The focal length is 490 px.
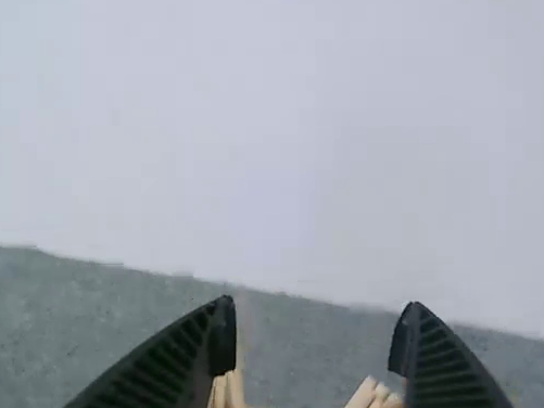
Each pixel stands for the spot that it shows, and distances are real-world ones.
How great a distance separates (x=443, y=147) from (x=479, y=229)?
3.95 inches

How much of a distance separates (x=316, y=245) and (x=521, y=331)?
237 mm

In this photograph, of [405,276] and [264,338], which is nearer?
[264,338]

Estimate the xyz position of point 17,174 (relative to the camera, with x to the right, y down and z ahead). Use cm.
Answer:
(-28.4, -3.3, 55.2)

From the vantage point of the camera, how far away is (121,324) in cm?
45.5

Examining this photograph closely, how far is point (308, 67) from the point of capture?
18.12 inches

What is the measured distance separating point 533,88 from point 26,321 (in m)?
0.503

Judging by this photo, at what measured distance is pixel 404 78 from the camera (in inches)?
17.81

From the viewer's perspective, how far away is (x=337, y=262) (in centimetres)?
54.2

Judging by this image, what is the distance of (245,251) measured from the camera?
552 millimetres

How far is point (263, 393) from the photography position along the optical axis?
0.406m

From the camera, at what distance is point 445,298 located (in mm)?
545

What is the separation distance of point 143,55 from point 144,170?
0.120 metres

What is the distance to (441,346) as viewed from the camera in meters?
0.101

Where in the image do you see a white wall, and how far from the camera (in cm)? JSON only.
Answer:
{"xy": [263, 116], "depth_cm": 48.7}

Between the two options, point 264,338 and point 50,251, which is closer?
point 264,338

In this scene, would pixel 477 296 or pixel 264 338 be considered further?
pixel 477 296

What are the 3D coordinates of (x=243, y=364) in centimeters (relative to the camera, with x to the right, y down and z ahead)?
(-2.5, 14.2, 43.2)
